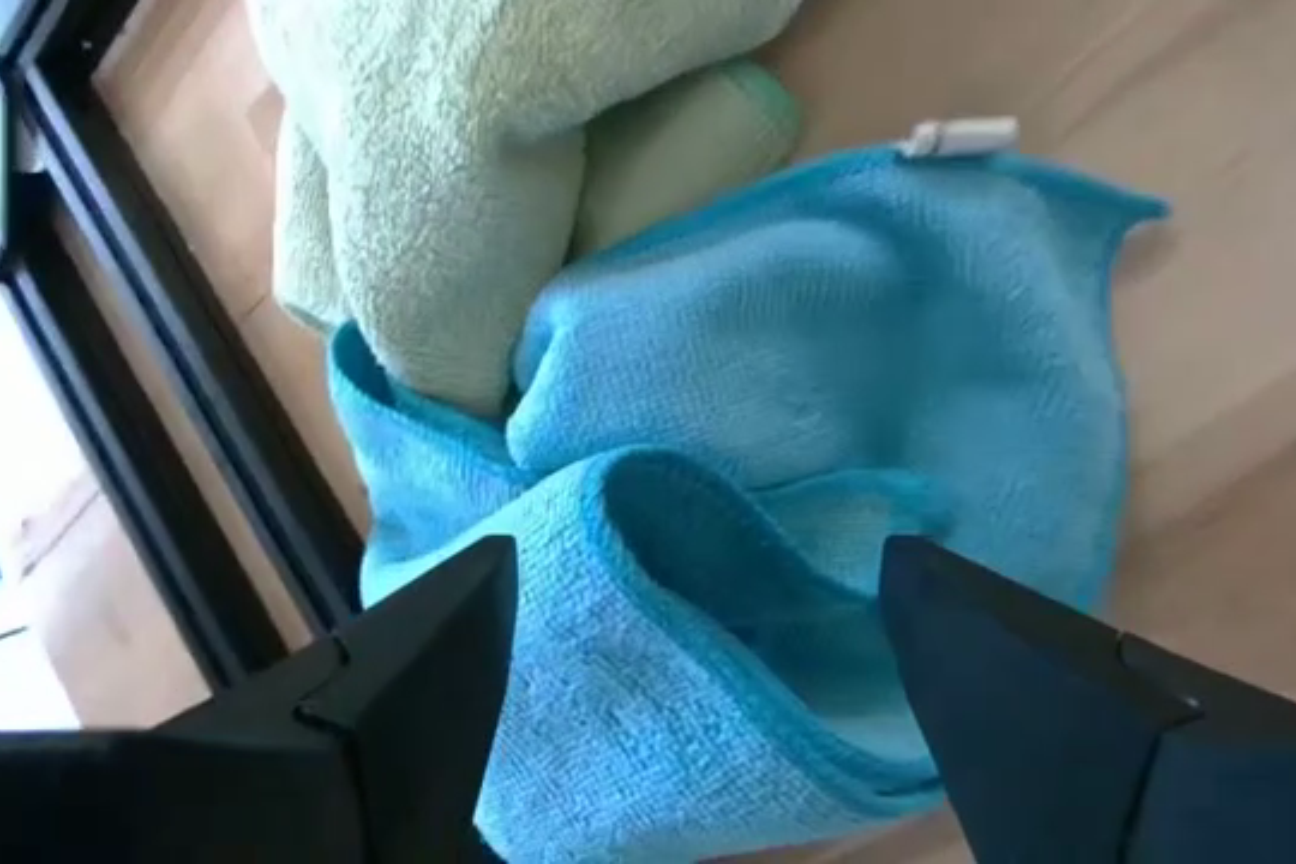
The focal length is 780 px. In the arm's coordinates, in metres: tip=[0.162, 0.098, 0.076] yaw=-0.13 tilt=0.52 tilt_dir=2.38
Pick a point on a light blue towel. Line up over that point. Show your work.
Light blue towel: pixel (831, 457)
Spot straight below the gripper: (814, 511)
Error right in the image ≈ 0.003 m
Error up in the image ≈ 0.011 m
Image right, in the arm's axes = (cos(yaw), sin(yaw)) = (cos(-0.13), sin(-0.13)) = (0.992, -0.130)
Image up, in the arm's axes = (-sin(yaw), cos(yaw)) = (0.130, 0.992)
Move = error right × image right + error up × image up = 0.003 × (0.992, -0.130) + 0.011 × (0.130, 0.992) = (0.004, 0.011) m
New position = tip + move = (0.162, 0.098) + (0.004, 0.011) = (0.166, 0.109) m
Length of the move = √(0.004² + 0.011²) = 0.012 m
Lined up before moving (within 0.02 m)? 0.012 < 0.02, so yes
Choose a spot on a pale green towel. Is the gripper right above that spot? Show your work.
Pale green towel: pixel (469, 166)
Spot straight below the gripper: (814, 511)
Error right in the image ≈ -0.068 m
Error up in the image ≈ 0.076 m
Image right, in the arm's axes = (cos(yaw), sin(yaw)) = (cos(-0.13), sin(-0.13)) = (0.992, -0.130)
Image up, in the arm's axes = (-sin(yaw), cos(yaw)) = (0.130, 0.992)
Move = error right × image right + error up × image up = -0.068 × (0.992, -0.130) + 0.076 × (0.130, 0.992) = (-0.058, 0.084) m
New position = tip + move = (0.162, 0.098) + (-0.058, 0.084) = (0.104, 0.182) m
Length of the move = √((-0.058)² + 0.084²) = 0.102 m
Lined up (within 0.02 m)? 0.102 ≥ 0.02, so no
